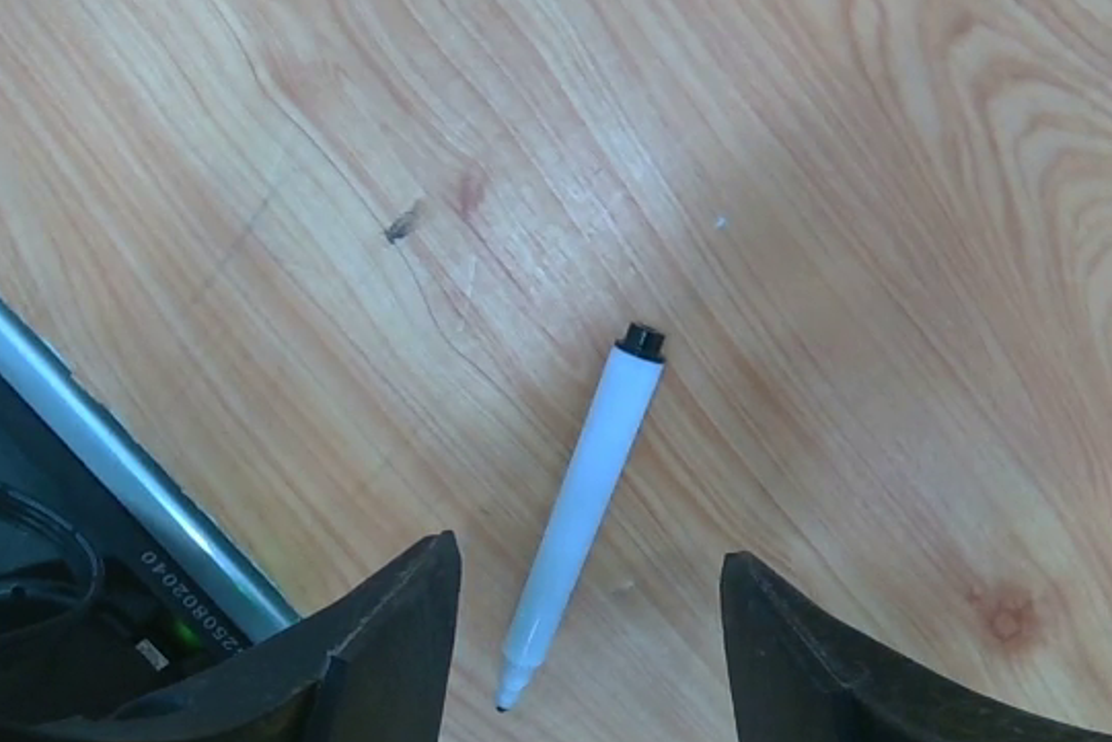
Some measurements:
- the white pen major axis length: 85 mm
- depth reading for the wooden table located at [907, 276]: 143 mm
